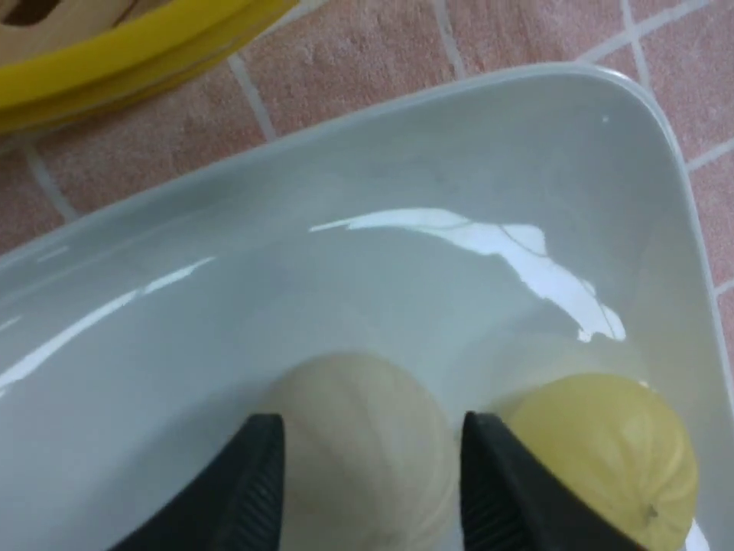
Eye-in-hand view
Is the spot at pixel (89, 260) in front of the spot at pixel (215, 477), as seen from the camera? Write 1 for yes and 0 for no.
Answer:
0
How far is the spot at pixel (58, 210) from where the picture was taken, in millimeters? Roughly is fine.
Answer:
147
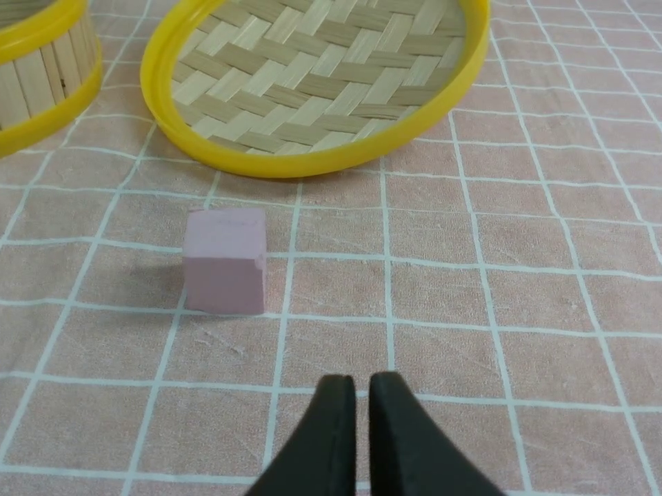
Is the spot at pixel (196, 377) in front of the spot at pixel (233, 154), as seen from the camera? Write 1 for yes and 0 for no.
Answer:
1
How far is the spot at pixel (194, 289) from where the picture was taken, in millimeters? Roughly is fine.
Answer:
276
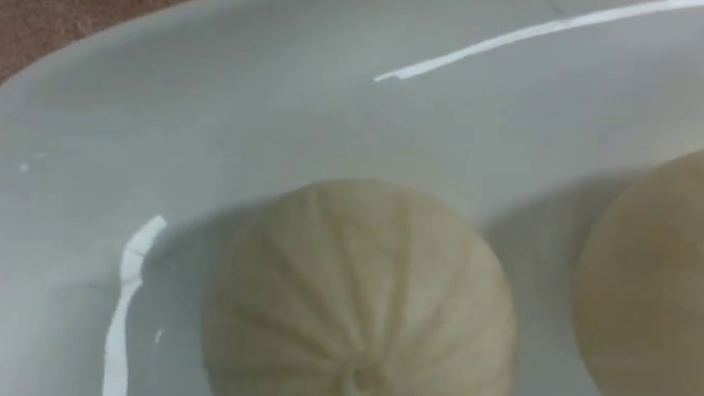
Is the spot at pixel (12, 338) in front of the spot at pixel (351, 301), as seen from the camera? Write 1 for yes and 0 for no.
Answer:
0
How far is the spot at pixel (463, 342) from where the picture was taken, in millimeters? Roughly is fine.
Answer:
137
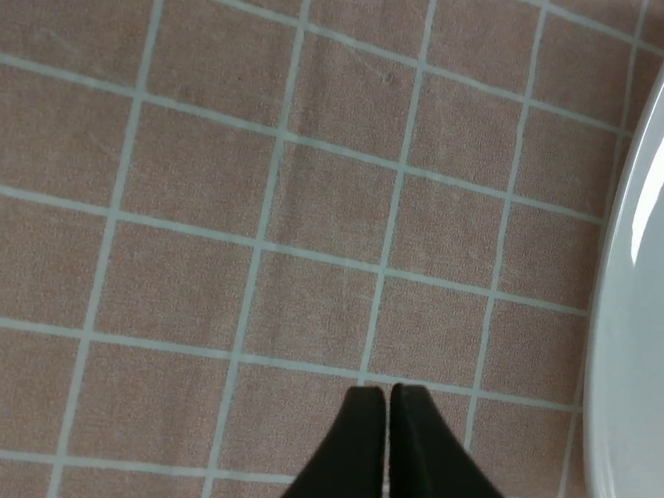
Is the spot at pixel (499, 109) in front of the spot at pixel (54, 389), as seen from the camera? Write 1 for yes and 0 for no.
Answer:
0
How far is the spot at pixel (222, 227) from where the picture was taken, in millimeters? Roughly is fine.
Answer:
231
